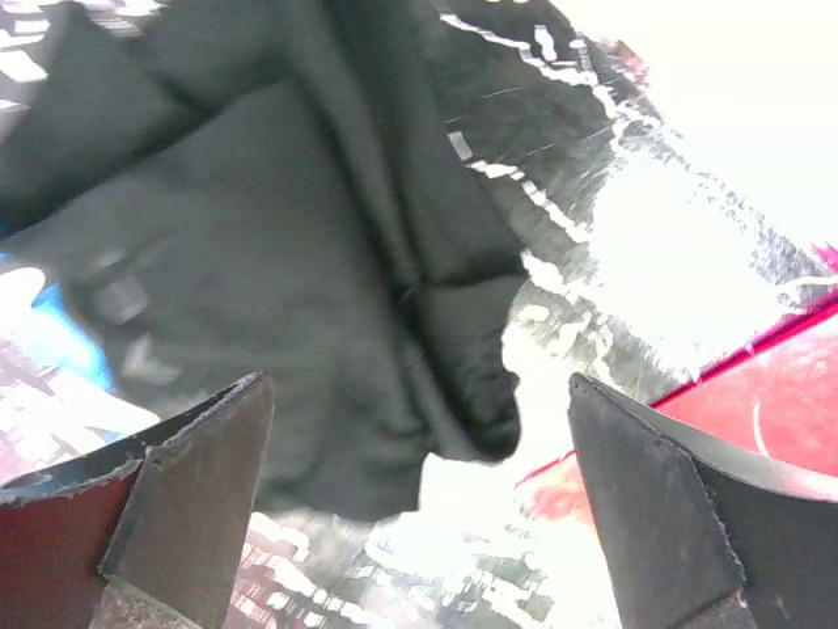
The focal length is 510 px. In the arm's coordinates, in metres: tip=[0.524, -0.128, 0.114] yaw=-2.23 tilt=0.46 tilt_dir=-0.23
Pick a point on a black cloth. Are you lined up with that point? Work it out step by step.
Black cloth: pixel (240, 186)
Spot straight below the gripper: (466, 263)
Offset right in the image: about -0.114 m
Offset up in the image: about 0.032 m
Image right, in the arm's axes = (cos(yaw), sin(yaw)) = (cos(-2.23), sin(-2.23)) = (-0.612, -0.790)
Image up, in the arm's axes = (-sin(yaw), cos(yaw)) = (0.790, -0.612)
Move = offset right * image right + offset up * image up = -0.114 * (-0.612, -0.790) + 0.032 * (0.790, -0.612) = (0.095, 0.070) m
New position = tip + move = (0.524, -0.128) + (0.095, 0.070) = (0.619, -0.058) m
Length of the move = sqrt(0.095^2 + 0.070^2) = 0.118 m
Lined up (within 0.02 m)? 0.118 >= 0.02, so no
